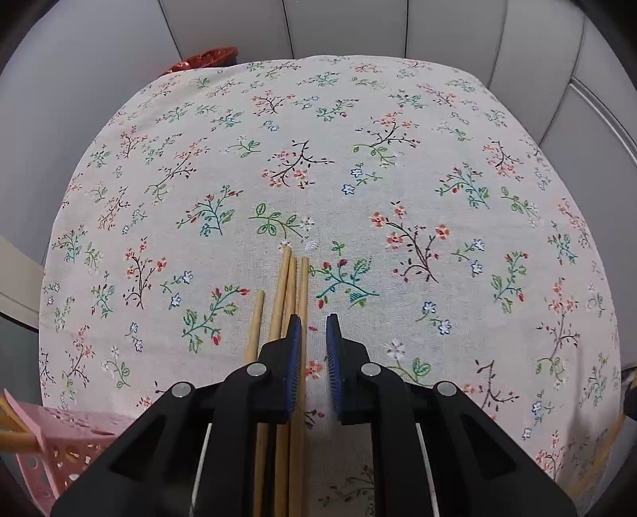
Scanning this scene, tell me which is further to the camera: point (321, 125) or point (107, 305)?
point (321, 125)

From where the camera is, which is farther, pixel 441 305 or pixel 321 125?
pixel 321 125

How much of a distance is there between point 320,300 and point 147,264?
0.448 feet

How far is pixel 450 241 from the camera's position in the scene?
143mm

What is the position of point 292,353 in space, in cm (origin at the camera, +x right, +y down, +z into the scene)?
(-0.9, 3.5, 9.0)

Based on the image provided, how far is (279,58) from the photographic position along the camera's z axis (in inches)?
24.38

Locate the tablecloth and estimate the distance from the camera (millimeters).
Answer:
[358, 159], 177 millimeters

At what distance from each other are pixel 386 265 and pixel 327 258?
0.115ft

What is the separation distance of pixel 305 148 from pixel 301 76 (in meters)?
0.155

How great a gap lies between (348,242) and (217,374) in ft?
0.367

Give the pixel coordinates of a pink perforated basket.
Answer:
(60, 446)

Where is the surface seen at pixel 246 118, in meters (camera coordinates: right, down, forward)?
(-0.071, -0.150, 0.217)

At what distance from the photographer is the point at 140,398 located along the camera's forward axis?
0.388 feet

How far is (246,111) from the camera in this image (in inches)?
8.82

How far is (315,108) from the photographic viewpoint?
0.211 meters

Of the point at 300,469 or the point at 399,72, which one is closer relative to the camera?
the point at 300,469

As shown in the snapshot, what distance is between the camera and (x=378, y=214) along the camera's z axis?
15.6 cm

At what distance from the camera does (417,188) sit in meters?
0.161

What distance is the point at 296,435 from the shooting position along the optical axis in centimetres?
10.4
